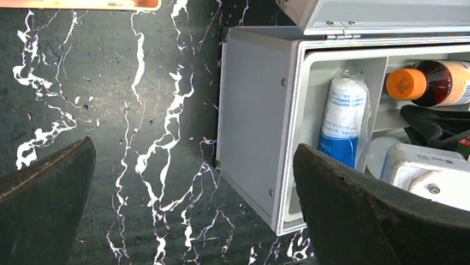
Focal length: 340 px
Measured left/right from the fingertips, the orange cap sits 19.0 centimeters right.
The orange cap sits 29.9 centimeters from the camera.
